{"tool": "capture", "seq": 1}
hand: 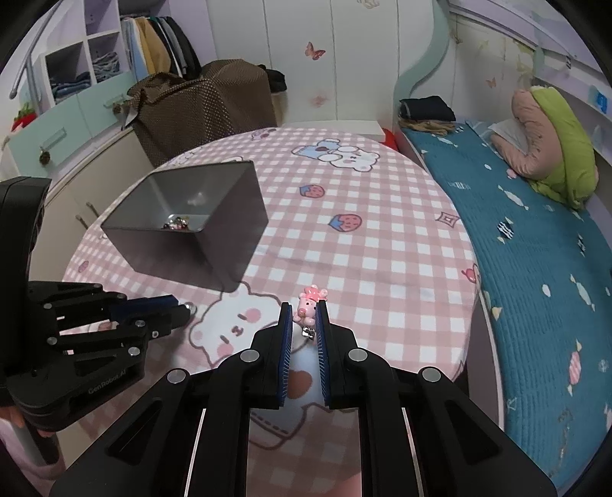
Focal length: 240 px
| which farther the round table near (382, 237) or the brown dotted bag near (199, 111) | brown dotted bag |
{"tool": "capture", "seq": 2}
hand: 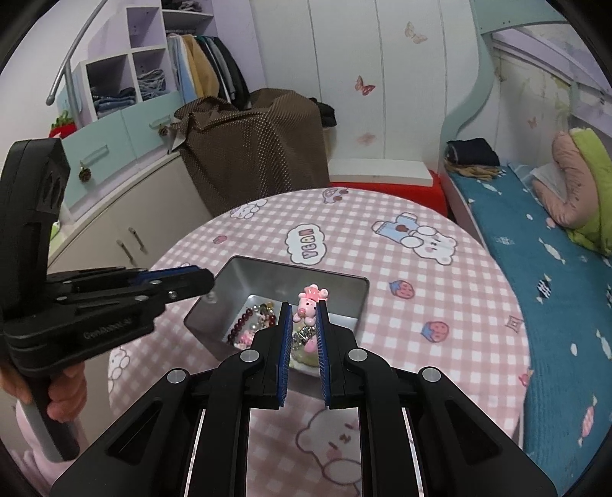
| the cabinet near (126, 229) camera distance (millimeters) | 684 |
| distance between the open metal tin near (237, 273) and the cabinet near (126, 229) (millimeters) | 715 |
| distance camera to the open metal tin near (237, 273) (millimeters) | 256 |
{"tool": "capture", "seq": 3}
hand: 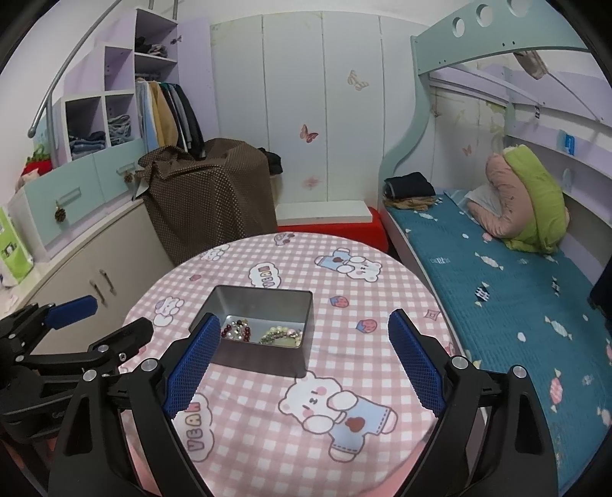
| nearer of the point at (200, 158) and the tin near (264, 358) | tin near (264, 358) |
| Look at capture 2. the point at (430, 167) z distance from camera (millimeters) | 1366 |
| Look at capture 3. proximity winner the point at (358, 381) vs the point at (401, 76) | point at (358, 381) |
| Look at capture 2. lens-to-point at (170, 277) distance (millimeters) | 134 |
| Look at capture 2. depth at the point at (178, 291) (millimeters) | 134 |
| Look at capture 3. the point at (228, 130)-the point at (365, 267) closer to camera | point at (365, 267) |
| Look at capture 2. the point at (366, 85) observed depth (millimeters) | 1134 |
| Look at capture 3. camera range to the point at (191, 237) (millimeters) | 1047 |
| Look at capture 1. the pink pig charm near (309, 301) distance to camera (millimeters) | 139 |
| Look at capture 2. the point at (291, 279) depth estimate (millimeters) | 236 |
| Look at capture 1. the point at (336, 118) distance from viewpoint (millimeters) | 1395 |
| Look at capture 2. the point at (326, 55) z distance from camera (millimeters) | 1056 |
